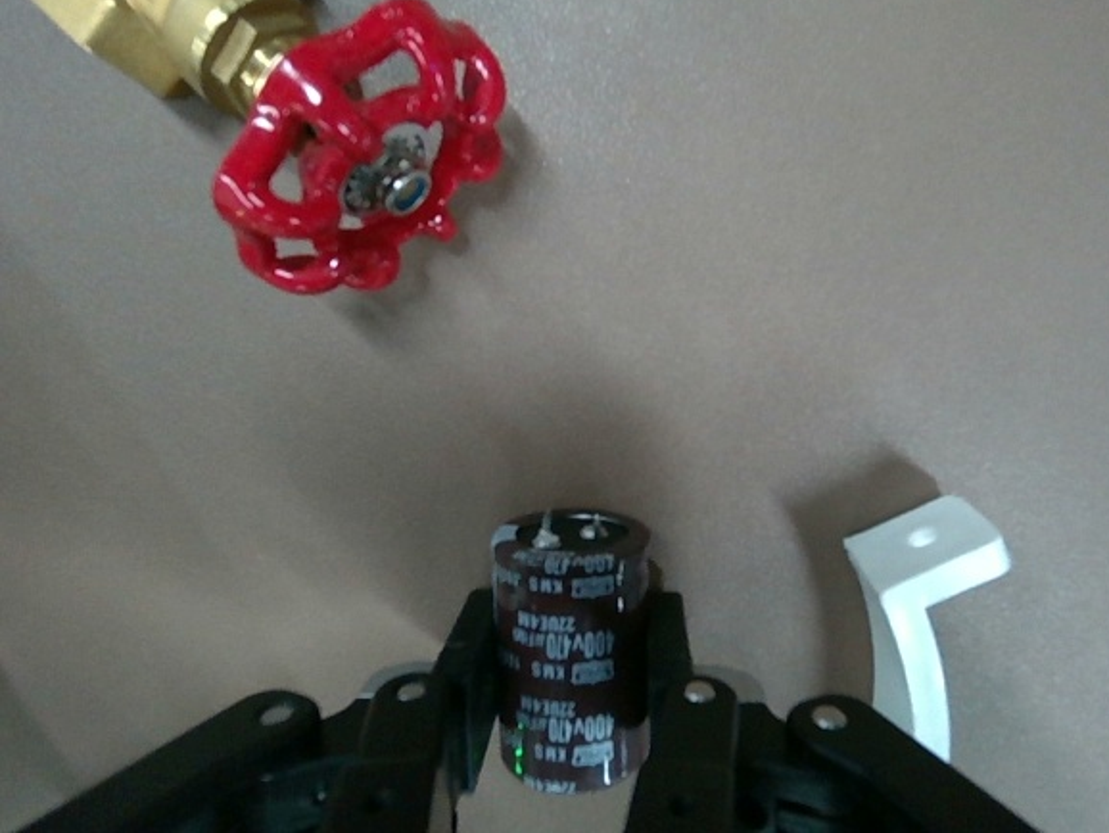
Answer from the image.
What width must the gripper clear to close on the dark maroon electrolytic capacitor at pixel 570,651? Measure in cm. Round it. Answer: Looks like 3 centimeters.
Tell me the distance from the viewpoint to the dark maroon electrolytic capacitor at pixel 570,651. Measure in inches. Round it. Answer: Maybe 5 inches.
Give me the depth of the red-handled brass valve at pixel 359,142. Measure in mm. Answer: Approximately 100 millimeters.
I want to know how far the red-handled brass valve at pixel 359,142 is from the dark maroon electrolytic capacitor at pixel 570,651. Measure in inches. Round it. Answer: It comes to 4 inches.
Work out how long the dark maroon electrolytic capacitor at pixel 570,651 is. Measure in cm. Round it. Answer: That's around 5 centimeters.
